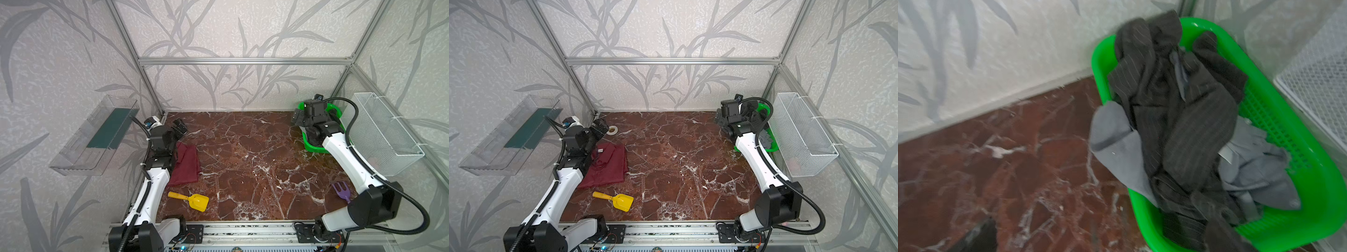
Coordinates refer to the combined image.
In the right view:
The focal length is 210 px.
To center on the light grey shirt located at (1111, 138), the arm must translate right.
Measured from the fingertips, the green basket located at (1324, 209) is 31.9 cm away.
The fingertips would draw even with the light grey shirt located at (1111, 138) after a forward move of 17.4 cm.
